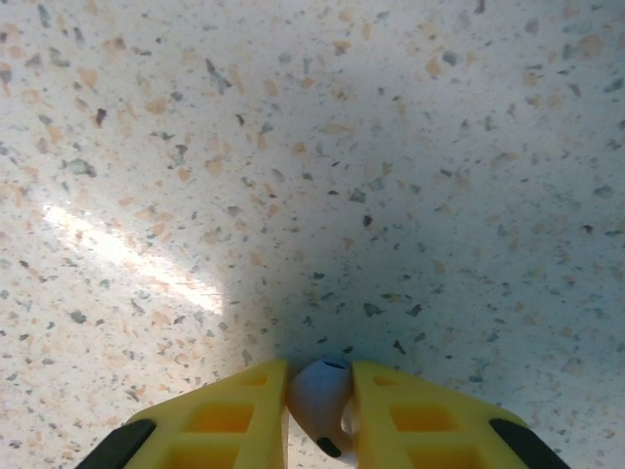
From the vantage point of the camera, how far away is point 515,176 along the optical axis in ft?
0.256

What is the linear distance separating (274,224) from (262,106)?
0.024 metres

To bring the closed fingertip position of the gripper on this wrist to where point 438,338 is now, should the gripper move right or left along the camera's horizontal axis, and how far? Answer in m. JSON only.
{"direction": "right", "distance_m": 0.028}

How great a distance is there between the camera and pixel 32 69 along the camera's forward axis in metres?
0.076

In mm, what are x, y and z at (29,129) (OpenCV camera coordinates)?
(-60, -23, 79)

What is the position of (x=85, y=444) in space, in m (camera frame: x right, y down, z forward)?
(-0.062, 0.056, 0.102)

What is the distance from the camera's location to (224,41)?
73mm

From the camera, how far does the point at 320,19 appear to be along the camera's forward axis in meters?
0.071

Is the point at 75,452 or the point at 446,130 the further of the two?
the point at 75,452

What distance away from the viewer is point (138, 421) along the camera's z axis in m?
0.063

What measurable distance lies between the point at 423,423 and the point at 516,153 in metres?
0.056

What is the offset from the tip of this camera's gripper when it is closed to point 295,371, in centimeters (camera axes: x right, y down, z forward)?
(-0.6, -0.2, 0.0)

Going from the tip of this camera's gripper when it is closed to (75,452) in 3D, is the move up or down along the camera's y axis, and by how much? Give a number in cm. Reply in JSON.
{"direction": "down", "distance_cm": 2.4}

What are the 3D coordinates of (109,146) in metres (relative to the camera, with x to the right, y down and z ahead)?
(-0.043, -0.019, 0.080)

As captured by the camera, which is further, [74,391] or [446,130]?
[74,391]

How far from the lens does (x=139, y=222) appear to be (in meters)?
0.084

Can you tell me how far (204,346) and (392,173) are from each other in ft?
0.196

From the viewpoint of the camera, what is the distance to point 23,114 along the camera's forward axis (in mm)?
79

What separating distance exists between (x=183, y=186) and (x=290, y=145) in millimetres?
25

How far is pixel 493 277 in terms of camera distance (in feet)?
0.277

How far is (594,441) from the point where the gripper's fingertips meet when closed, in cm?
7.1

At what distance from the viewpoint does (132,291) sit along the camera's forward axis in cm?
8.9

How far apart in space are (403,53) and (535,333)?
0.069 m
